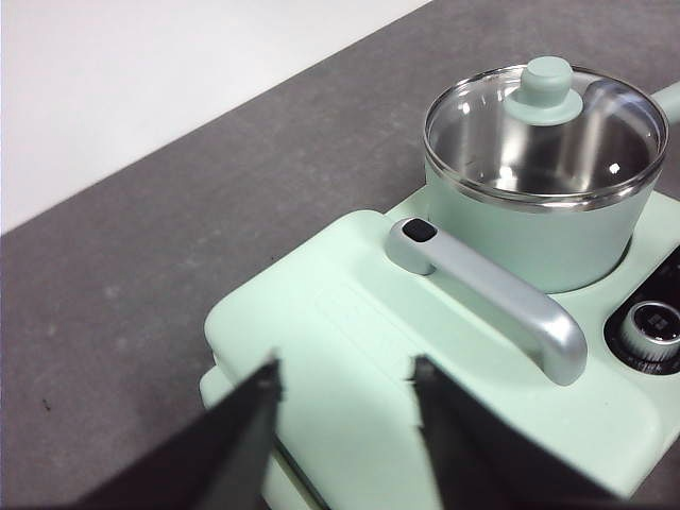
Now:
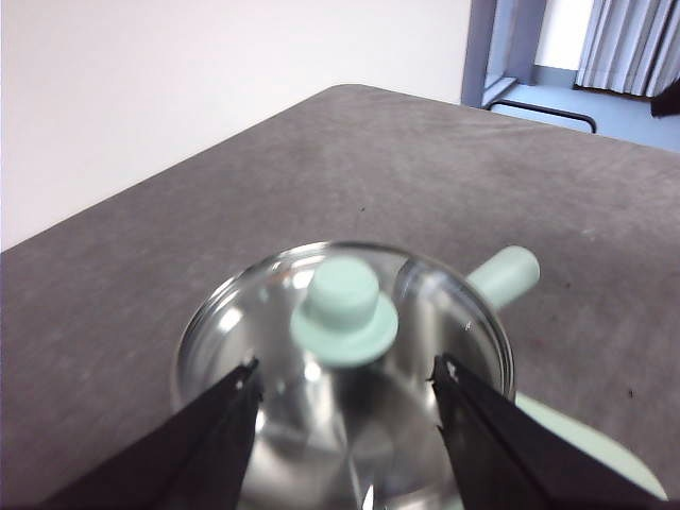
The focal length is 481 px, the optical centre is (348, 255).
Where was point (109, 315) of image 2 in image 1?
[336, 142]
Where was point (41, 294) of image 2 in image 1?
[286, 127]
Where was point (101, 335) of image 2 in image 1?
[332, 155]
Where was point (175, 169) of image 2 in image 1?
[374, 36]
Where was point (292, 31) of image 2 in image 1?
out of view
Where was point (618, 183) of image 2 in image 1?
out of view
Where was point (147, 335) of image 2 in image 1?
[364, 157]
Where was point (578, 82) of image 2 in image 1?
out of view
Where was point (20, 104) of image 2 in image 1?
out of view
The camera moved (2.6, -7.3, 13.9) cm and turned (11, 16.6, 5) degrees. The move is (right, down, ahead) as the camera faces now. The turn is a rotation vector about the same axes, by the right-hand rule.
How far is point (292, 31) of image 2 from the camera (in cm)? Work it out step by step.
In image 1: out of view, so can't triangulate
Depth by eye ~ 80.7 cm
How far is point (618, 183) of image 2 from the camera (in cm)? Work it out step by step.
In image 1: out of view, so can't triangulate
Depth by eye ~ 64.0 cm
